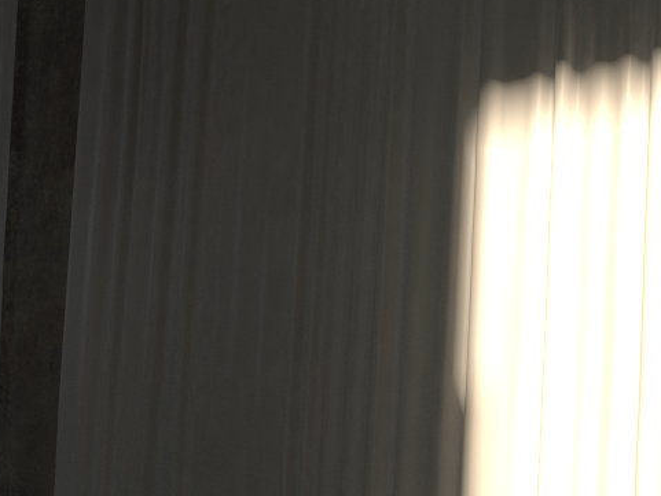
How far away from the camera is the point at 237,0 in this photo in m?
10.00

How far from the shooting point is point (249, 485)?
29.4ft

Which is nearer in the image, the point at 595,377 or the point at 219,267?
the point at 595,377

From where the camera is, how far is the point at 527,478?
748 cm

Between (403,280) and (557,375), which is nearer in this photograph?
(557,375)

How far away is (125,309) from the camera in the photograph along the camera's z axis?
1022 centimetres

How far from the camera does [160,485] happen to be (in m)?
9.62

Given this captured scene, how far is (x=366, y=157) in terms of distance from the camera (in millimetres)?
8826

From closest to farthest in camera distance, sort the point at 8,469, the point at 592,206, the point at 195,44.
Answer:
the point at 592,206 → the point at 195,44 → the point at 8,469

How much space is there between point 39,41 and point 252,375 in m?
4.35

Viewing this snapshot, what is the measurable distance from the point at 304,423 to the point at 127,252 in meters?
2.52

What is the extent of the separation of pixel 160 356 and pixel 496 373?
318cm

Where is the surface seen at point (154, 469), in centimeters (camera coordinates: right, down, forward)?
(-141, 175, 966)

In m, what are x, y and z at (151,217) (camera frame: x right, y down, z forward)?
(-1.44, -0.22, 10.25)

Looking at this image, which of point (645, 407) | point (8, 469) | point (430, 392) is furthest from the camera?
point (8, 469)

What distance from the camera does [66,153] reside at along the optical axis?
11309 millimetres

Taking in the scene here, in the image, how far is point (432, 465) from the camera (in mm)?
7901

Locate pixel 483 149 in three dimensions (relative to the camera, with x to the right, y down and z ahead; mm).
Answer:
(1007, -640, 8171)

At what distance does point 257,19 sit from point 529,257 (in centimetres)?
321

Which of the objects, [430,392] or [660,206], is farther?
[430,392]

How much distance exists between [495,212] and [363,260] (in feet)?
3.57

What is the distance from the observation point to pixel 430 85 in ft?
28.2

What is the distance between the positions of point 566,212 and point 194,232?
3302mm
